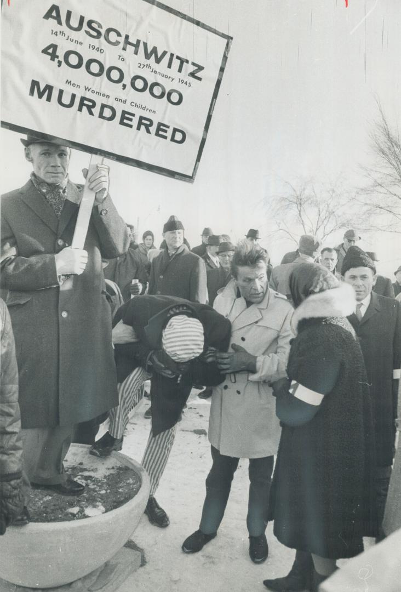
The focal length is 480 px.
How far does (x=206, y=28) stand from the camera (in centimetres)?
221

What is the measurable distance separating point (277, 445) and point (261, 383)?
34cm

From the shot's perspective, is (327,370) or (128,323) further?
(128,323)

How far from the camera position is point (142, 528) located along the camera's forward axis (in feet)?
8.61

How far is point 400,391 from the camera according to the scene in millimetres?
2457

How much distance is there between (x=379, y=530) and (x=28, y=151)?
89.4 inches

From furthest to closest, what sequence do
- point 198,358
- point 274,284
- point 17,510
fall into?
1. point 274,284
2. point 198,358
3. point 17,510

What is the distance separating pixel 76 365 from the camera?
7.26ft

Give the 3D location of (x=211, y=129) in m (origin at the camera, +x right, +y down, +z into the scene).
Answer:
(0.05, -0.81, 2.34)

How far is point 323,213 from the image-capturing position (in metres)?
2.55

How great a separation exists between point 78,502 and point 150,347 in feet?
2.54

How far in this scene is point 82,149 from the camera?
2.09 meters

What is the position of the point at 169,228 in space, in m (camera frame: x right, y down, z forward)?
(-0.16, -0.35, 2.45)

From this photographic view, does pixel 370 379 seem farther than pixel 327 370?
Yes

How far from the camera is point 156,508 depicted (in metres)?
2.69

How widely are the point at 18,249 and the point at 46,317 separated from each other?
1.04 feet

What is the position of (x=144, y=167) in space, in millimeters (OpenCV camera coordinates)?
(-261, -596, 2229)

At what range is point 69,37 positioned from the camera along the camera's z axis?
2.01 metres

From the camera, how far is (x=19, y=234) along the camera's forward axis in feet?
6.76

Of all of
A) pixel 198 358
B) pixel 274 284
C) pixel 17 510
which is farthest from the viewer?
pixel 274 284

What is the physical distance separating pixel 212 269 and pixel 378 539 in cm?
204

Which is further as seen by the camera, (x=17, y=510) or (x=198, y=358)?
(x=198, y=358)

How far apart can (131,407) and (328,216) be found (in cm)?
146
